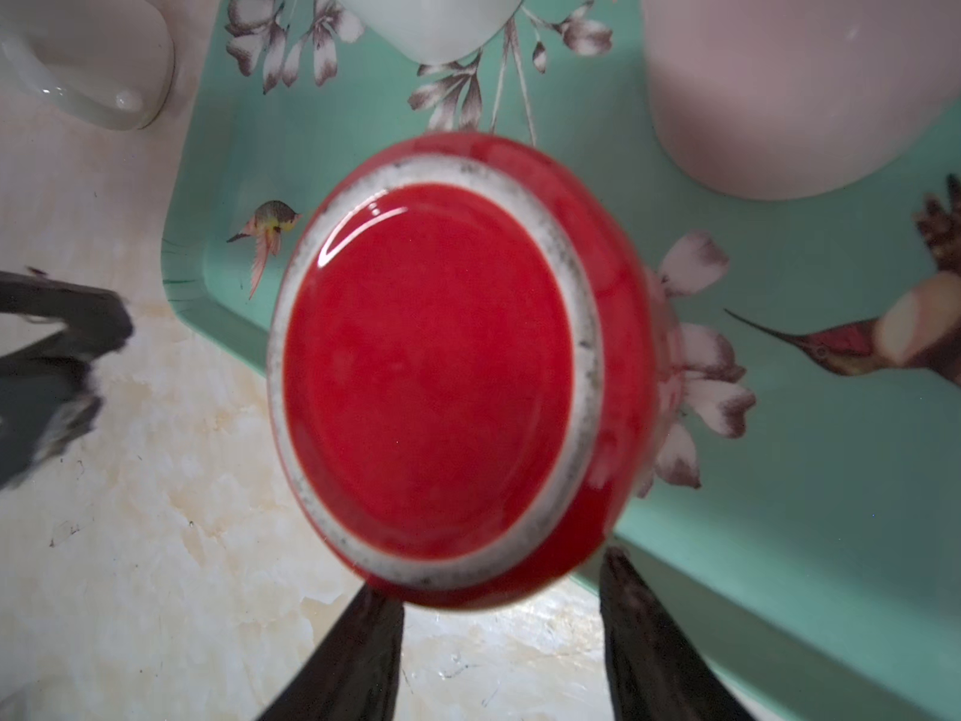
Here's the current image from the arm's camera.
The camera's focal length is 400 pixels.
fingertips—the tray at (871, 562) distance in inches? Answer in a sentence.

From the end effector fingertips to the tray it is 4.1 in.

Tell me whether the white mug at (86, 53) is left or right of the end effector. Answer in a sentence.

The white mug at (86, 53) is positioned to the gripper's left.

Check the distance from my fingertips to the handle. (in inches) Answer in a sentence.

The handle lies roughly 13.5 in from the fingertips.

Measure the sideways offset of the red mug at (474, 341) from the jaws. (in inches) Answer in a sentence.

The side-to-side move that centers the gripper on the red mug at (474, 341) is 0.2 in left.

